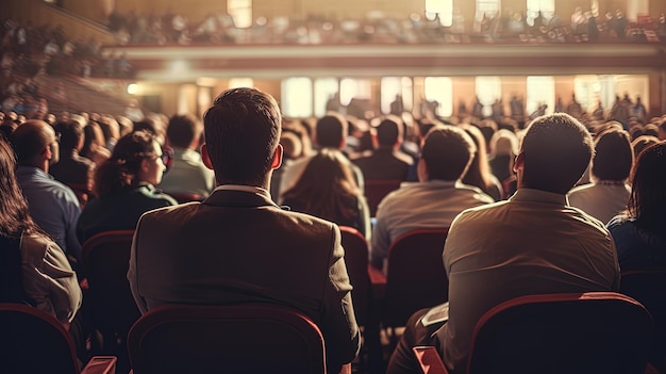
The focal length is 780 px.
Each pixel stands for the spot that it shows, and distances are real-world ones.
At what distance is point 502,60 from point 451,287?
2079 cm

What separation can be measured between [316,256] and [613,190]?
2038 mm

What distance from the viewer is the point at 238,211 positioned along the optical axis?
178 centimetres

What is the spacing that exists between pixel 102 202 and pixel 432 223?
4.60 feet

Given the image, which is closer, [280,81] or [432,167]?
[432,167]

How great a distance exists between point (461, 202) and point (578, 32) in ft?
70.4

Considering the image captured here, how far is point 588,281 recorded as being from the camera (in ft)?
6.57

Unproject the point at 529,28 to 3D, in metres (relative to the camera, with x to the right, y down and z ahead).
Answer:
(5.85, -4.73, 23.27)

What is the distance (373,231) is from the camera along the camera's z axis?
360 centimetres

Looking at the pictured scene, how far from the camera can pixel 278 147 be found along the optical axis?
1.92 metres

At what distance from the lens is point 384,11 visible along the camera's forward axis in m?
27.6

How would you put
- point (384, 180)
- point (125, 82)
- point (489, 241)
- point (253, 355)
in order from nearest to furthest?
point (253, 355), point (489, 241), point (384, 180), point (125, 82)

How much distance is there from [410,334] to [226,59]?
20306mm

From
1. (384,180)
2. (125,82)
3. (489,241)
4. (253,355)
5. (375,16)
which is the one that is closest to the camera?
(253,355)

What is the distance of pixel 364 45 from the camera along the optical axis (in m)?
22.1

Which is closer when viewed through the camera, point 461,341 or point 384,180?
point 461,341

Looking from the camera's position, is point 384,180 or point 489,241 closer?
point 489,241

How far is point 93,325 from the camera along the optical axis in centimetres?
314

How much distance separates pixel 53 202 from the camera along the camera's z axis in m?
3.45

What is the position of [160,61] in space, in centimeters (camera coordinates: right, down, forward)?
(-491, -357, 2217)

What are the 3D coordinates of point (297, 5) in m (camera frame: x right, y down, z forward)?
(-1.29, -6.54, 28.22)

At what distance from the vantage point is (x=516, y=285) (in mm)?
1989

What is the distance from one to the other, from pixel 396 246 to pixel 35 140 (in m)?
1.72
